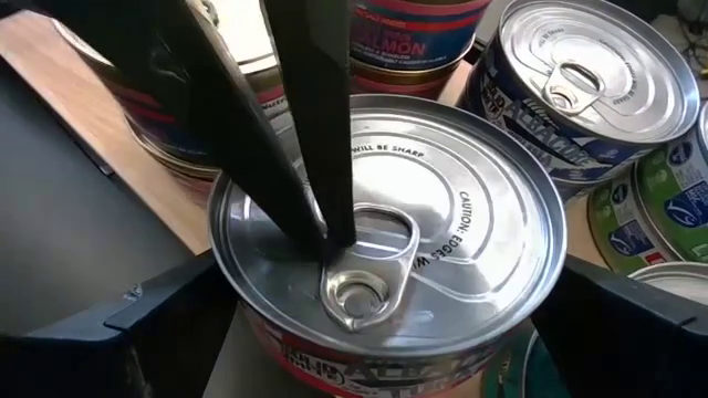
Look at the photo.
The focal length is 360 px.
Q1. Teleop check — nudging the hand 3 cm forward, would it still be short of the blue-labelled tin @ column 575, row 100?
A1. yep

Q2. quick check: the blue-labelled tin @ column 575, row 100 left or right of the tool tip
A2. right

